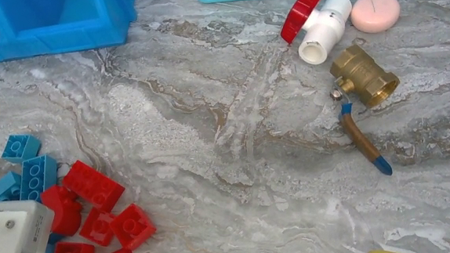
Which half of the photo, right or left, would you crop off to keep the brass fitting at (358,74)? left
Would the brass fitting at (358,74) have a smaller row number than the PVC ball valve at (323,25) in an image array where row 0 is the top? no
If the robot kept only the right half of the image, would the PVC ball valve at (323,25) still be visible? yes
